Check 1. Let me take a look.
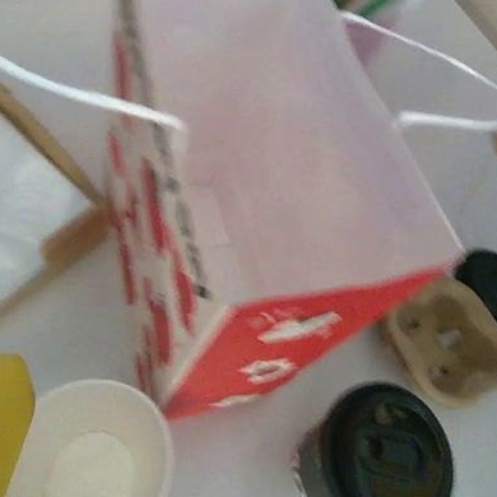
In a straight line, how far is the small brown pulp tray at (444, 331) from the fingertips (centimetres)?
42.8
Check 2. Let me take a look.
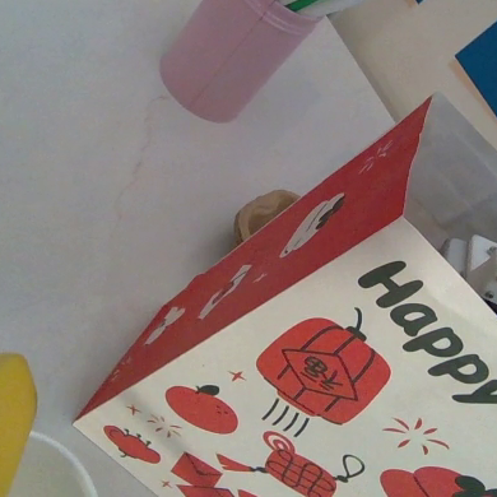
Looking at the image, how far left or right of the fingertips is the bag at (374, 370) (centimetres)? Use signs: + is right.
3.6
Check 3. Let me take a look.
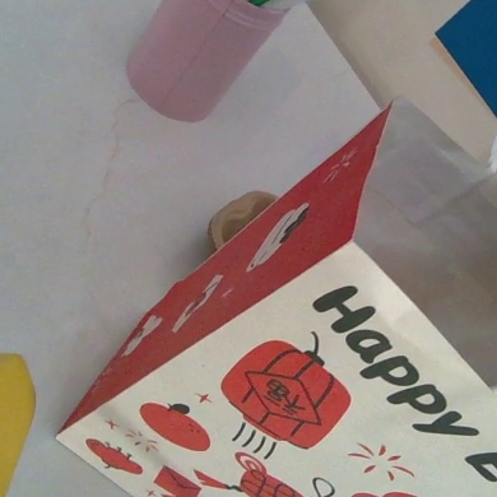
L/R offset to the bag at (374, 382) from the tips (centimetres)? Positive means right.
3.3
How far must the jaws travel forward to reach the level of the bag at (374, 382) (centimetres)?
5.7
